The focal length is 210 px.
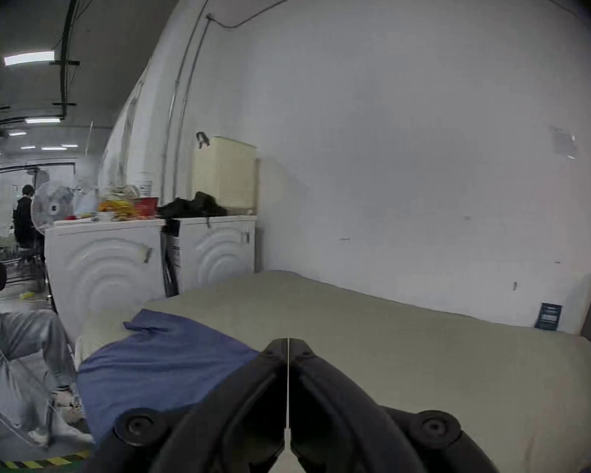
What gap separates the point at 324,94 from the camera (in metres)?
1.178

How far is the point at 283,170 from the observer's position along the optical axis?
1403mm

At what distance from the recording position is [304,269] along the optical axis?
4.445 ft

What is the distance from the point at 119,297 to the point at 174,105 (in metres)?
1.681

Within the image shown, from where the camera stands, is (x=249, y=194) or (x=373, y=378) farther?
(x=249, y=194)

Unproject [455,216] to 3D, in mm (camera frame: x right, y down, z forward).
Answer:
(770, -107, 838)

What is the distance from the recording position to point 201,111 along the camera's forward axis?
1.718 m

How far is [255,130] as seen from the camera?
154.0 cm

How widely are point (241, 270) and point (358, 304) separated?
763 mm

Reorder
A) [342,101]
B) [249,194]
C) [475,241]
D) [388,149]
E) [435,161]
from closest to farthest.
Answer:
[475,241] < [435,161] < [388,149] < [342,101] < [249,194]

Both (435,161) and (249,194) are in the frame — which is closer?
(435,161)

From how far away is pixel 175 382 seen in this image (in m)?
0.365

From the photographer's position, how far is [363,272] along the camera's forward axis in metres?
1.127

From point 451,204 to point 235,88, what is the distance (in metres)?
1.988

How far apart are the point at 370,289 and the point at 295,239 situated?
1.874 feet

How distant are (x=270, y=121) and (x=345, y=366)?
157.8 centimetres

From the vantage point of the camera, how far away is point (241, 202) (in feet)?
4.464

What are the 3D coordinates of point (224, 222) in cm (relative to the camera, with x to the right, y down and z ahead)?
(-40.4, -8.3, 116.8)

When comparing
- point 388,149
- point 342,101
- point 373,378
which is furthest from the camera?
point 342,101

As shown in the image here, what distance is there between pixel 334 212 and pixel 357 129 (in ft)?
1.662

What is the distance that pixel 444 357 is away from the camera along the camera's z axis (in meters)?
0.491

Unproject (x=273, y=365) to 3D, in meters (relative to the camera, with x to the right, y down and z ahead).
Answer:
(-0.009, 0.054, 0.078)

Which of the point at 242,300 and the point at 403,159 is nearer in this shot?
the point at 242,300
